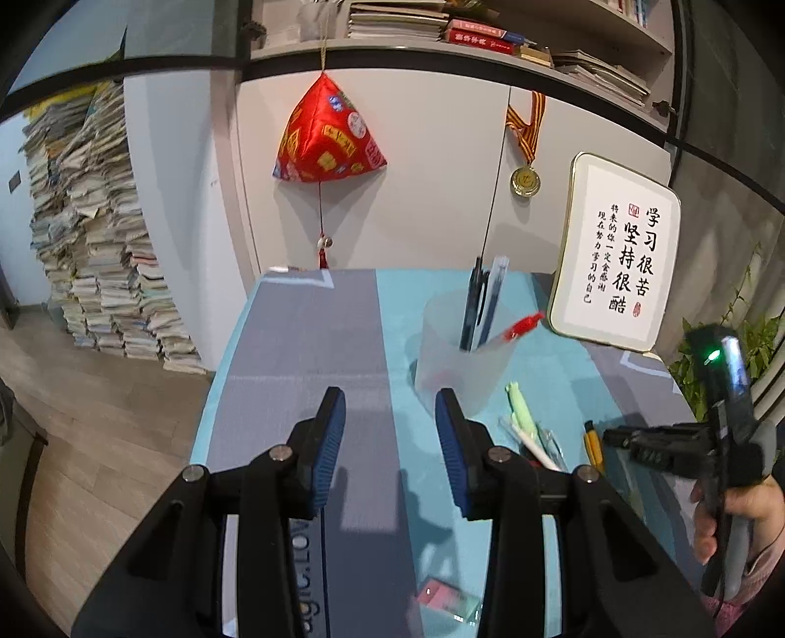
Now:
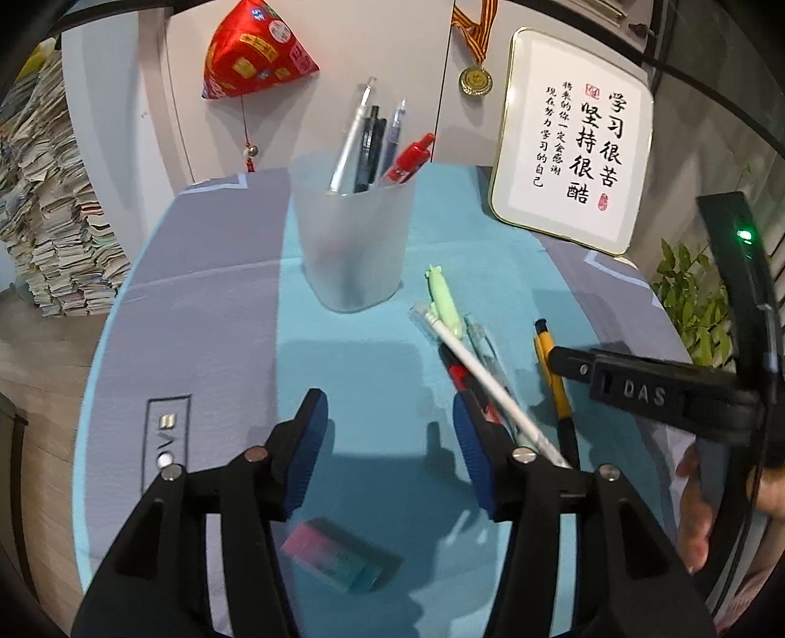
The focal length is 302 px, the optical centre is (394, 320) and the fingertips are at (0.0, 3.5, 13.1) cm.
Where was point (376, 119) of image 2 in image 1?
[486, 274]
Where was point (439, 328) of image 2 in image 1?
[522, 434]
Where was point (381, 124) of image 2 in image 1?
[485, 277]
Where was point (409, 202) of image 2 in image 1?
[513, 351]
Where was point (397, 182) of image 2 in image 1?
[511, 343]
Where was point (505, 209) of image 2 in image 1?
[561, 324]
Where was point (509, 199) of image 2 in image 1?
[564, 315]
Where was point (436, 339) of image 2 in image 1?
[520, 443]
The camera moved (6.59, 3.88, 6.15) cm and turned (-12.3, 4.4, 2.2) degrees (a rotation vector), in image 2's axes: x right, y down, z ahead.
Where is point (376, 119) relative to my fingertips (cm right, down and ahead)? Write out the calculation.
In image 1: (486, 274)
Lens distortion: too large to triangulate
Depth: about 16.2 cm
Right of the camera: about -1.2 cm
Down from the camera: about -12.9 cm
Offset = (right, down, depth) - fingertips = (-1.2, -12.9, 16.2) - (0.0, 3.5, 13.1) = (-1.2, -16.4, 3.1) cm
Is that point where the fingertips would close? no
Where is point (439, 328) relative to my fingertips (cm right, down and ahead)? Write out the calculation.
In image 1: (522, 434)
Lens distortion: too large to triangulate
Depth: about 19.1 cm
Right of the camera = (x - centre x) * depth / focal length = (439 - 394) * 19.1 / 302 = 2.8 cm
Down from the camera = (y - centre y) * depth / focal length = (328 - 320) * 19.1 / 302 = 0.5 cm
Offset = (right, down, depth) - fingertips = (2.8, 0.5, 19.1) - (0.0, 3.5, 13.1) = (2.8, -3.0, 6.0) cm
Is that point where the fingertips would close? no
